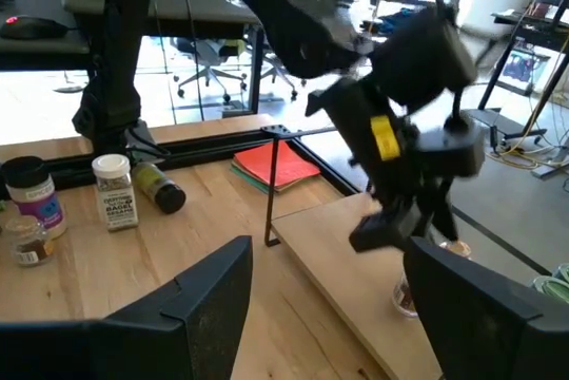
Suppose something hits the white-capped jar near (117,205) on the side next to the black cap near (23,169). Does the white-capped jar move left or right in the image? Right.
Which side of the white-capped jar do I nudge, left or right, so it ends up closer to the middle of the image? Left.
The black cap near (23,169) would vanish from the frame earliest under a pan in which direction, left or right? Right.
